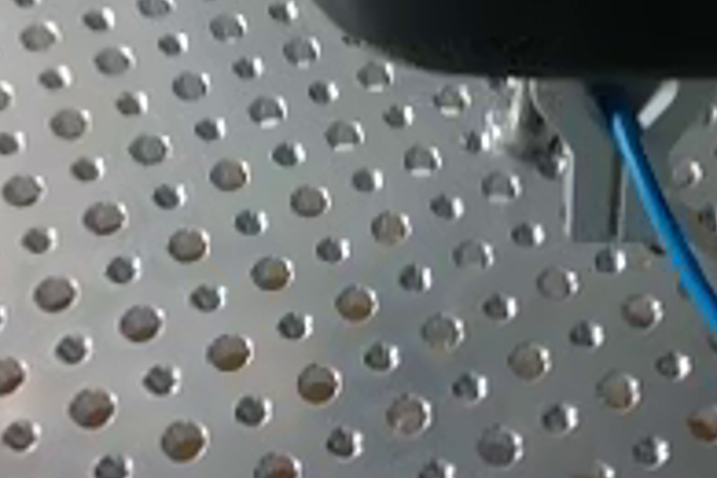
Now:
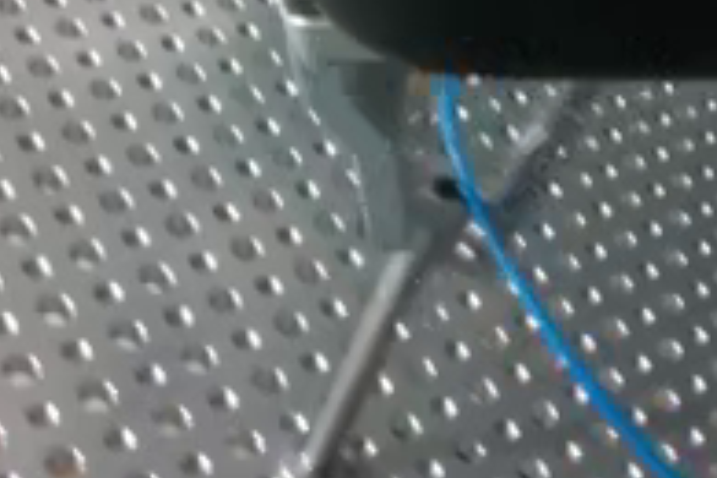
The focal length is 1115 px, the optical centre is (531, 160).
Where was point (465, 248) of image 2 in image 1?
out of view
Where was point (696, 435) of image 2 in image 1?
out of view
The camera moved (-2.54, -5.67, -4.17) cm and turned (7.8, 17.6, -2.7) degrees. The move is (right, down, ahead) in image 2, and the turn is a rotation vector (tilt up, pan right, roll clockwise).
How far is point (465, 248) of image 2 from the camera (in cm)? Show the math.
In image 1: out of view, so can't triangulate
Estimated depth ≈ 36.8 cm
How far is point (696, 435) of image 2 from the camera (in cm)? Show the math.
In image 1: out of view, so can't triangulate
Estimated depth ≈ 35.7 cm
